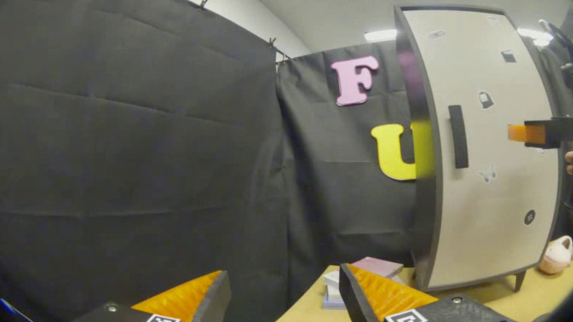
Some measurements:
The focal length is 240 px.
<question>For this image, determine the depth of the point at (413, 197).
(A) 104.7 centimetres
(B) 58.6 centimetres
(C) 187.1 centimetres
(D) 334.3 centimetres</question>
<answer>(A) 104.7 centimetres</answer>
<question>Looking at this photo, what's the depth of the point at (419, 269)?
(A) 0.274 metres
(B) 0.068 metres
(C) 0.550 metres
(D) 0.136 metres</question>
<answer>(C) 0.550 metres</answer>
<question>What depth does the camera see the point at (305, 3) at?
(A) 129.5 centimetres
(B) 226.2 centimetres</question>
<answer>(B) 226.2 centimetres</answer>
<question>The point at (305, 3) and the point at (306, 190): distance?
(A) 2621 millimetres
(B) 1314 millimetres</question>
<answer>(A) 2621 millimetres</answer>
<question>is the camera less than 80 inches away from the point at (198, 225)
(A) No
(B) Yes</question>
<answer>(B) Yes</answer>
